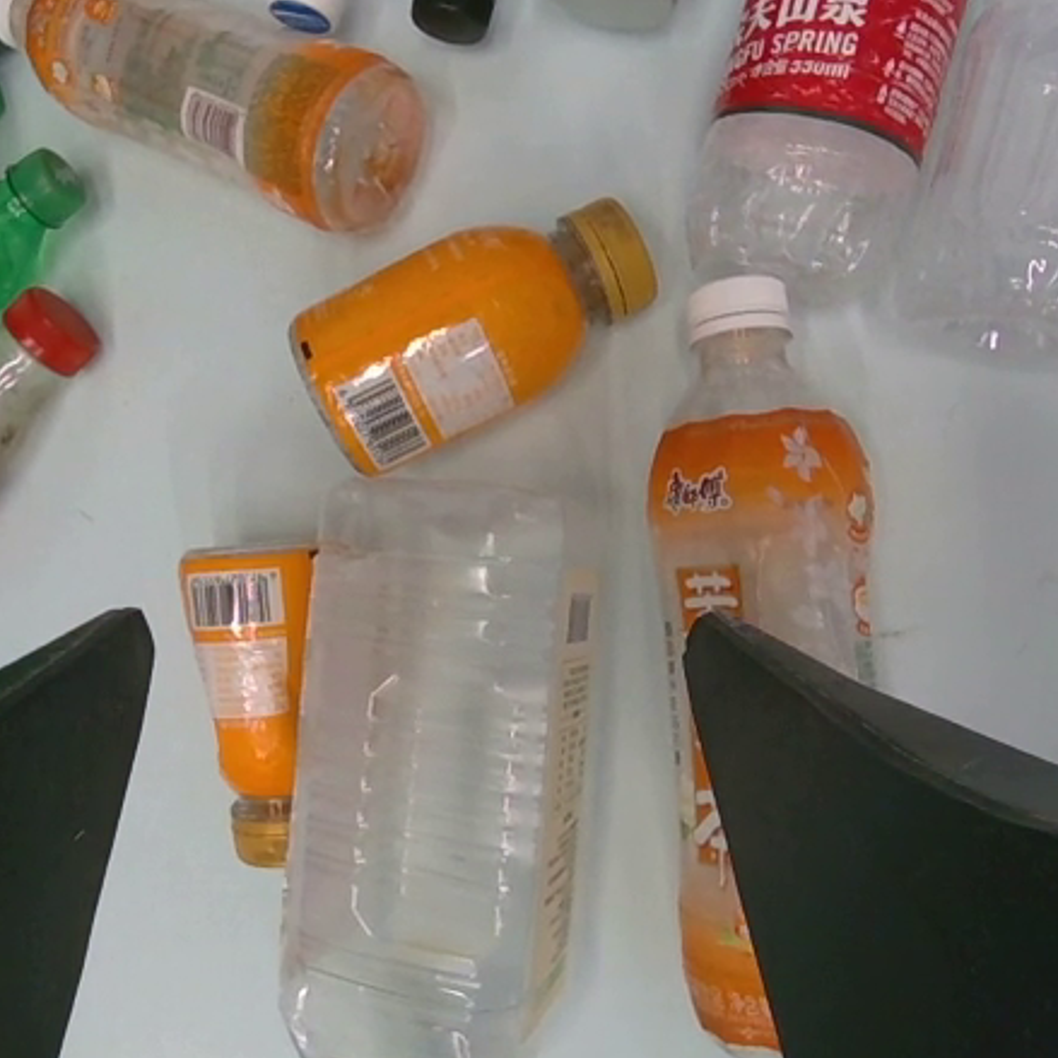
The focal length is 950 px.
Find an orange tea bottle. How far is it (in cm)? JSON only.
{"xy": [319, 121], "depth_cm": 32.2}
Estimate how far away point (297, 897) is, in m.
0.293
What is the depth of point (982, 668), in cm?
28.6
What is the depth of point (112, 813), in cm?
13.4
